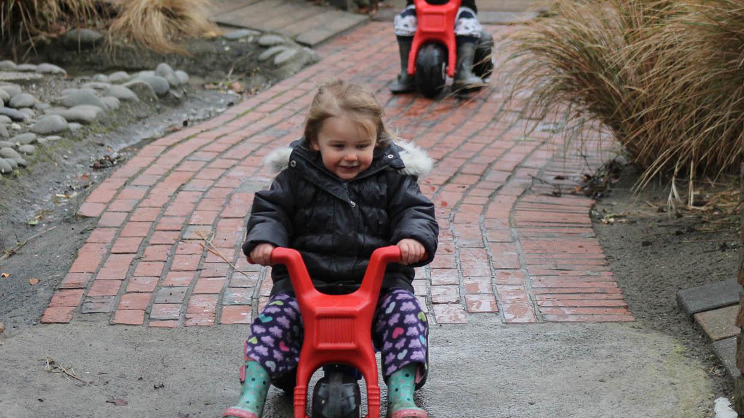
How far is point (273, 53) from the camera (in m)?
8.633
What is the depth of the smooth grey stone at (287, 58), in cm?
854.7
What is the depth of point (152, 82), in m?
7.664
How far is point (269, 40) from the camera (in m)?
8.836
